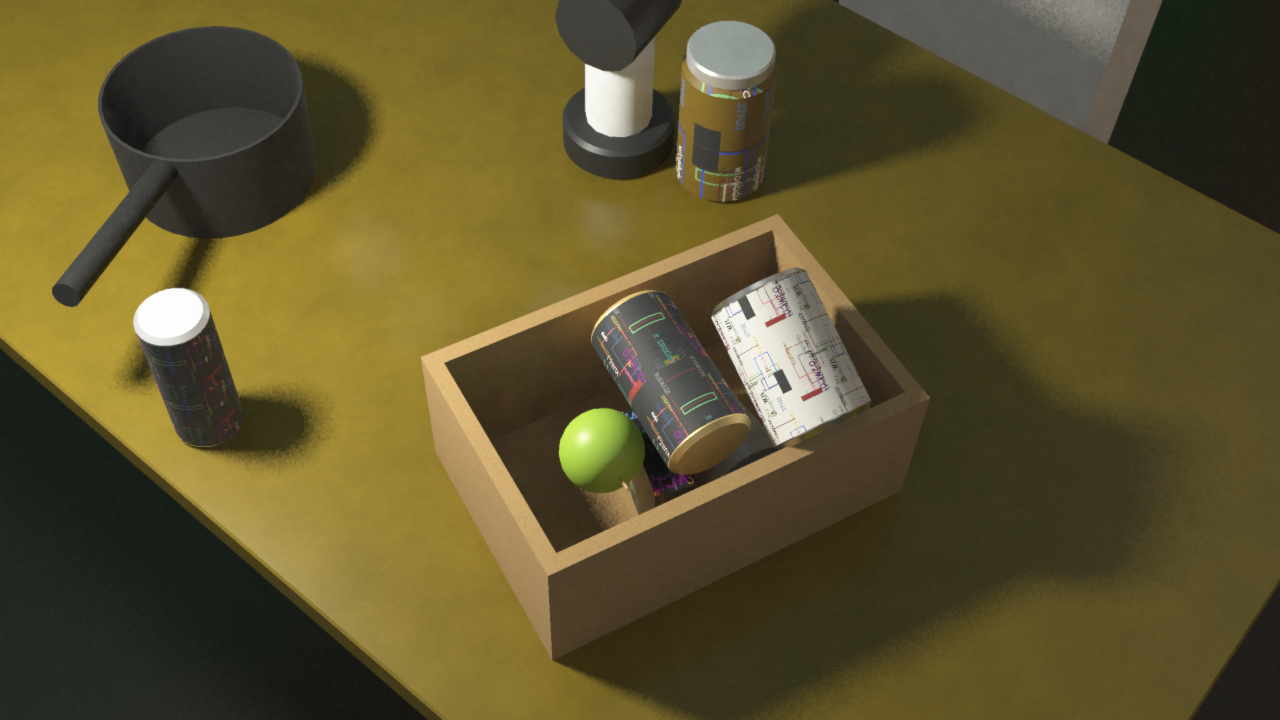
The photo places the jar seen at (725, 110) at a depth of 1.2 metres.
As the crow flies, pixel (255, 132) to the jar seen at (725, 110) is 0.4 metres.
Going straight from the pot seen at (197, 118) to the can seen at (670, 382) covers 0.6 metres.
